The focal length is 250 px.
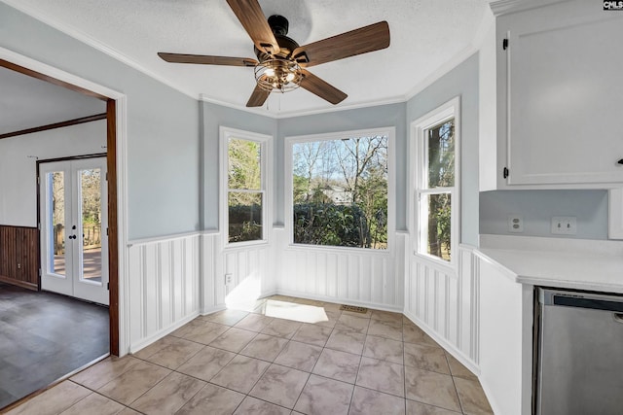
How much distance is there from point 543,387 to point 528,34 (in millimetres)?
1932

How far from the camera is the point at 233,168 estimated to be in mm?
3248

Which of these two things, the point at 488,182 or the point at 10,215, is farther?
the point at 10,215

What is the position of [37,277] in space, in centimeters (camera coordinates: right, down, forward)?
(-409, 105, 374)

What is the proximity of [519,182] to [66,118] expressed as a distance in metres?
5.04

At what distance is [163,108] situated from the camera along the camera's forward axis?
8.31ft

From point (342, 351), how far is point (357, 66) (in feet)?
8.44

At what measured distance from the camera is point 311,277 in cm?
340

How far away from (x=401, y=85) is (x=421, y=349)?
2.61m

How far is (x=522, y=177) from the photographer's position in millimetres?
1549

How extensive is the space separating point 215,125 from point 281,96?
0.87 m

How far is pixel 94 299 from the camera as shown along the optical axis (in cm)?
331

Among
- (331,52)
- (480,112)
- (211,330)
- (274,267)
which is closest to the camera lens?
(331,52)

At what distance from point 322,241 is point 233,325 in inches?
57.8

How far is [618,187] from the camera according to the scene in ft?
4.70

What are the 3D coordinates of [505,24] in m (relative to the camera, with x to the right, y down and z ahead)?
(1.20, -1.13, 1.54)

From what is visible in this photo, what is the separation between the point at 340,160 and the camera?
130 inches

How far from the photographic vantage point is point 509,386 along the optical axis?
135cm

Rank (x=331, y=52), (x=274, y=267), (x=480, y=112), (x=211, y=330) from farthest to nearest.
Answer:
(x=274, y=267) → (x=211, y=330) → (x=480, y=112) → (x=331, y=52)

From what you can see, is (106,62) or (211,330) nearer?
(106,62)

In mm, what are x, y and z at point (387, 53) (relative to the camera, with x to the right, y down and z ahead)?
(637, -1282, 2092)

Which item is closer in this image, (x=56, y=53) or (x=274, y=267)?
(x=56, y=53)

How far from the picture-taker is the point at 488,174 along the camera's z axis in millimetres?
1743
